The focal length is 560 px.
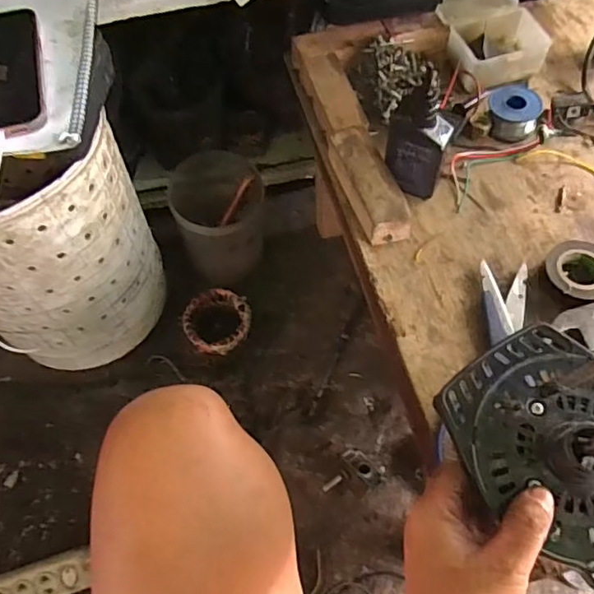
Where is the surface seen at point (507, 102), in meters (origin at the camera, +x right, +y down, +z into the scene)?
(0.221, -0.205, 0.593)

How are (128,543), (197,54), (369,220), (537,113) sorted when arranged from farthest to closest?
(197,54), (537,113), (369,220), (128,543)

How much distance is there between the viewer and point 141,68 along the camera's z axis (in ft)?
2.92

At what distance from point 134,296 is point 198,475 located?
396 millimetres

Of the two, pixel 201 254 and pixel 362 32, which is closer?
pixel 362 32

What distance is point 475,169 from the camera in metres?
0.58

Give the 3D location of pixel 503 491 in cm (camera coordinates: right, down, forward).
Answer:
(11.6, 10.9, 31.6)

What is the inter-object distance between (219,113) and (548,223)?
0.53 meters

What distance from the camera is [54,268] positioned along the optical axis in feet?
1.95

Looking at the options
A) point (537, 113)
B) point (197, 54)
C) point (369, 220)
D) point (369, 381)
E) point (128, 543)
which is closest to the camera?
point (128, 543)

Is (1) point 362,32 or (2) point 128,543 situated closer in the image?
(2) point 128,543

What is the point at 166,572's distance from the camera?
14.53 inches

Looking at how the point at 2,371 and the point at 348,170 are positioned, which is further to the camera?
the point at 2,371

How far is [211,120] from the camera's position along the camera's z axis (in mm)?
839

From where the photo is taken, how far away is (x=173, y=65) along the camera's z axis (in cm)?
90.0

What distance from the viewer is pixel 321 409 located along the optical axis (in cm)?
80.3

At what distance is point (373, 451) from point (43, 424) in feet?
1.51

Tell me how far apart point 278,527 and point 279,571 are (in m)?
0.03

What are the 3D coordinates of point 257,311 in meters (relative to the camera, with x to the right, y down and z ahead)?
(-0.064, 0.023, 0.890)

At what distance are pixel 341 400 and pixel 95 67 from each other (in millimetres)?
528

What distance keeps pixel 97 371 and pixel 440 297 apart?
1.761ft

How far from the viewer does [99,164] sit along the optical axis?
57.3 centimetres

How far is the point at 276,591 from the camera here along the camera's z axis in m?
0.40
